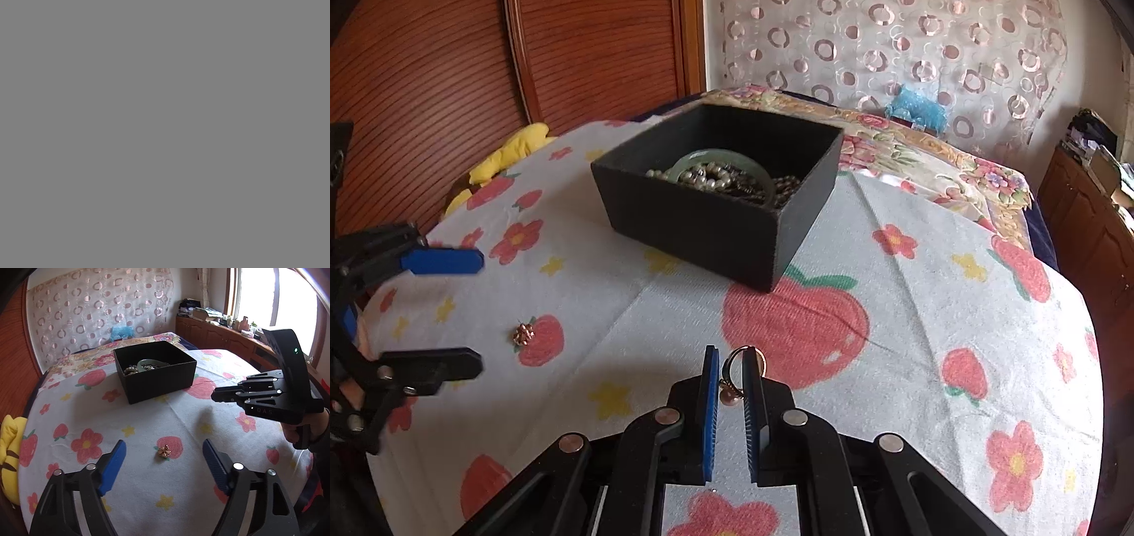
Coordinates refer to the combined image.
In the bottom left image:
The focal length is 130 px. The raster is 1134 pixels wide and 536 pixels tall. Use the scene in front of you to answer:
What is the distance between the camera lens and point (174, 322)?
189.6cm

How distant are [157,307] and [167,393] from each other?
2.082 metres

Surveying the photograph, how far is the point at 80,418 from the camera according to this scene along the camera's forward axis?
180 millimetres

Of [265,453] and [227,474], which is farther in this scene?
[265,453]

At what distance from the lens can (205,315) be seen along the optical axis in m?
1.314

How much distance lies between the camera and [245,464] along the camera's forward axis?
138mm

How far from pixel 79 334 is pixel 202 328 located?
5.915ft

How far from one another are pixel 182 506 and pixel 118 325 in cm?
215.9

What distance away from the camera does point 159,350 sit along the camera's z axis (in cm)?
28.3

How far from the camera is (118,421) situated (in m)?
0.181

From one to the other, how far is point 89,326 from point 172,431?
6.679 feet

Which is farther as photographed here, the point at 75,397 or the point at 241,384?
the point at 75,397

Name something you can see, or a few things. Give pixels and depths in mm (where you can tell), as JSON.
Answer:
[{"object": "small rose-gold flower earring", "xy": [164, 451], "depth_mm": 149}, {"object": "cloth-covered table", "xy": [144, 422], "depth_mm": 183}, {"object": "yellow plush toy", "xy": [7, 453]}, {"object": "black jewelry box", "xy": [157, 375], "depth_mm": 188}]

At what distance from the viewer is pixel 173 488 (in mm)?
121

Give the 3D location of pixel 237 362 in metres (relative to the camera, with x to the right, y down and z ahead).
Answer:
(0.242, -0.152, 0.354)

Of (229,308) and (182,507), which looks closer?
(182,507)

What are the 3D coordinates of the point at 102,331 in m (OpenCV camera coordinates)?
(-0.950, -1.180, 1.509)

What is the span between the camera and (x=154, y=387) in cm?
20.2
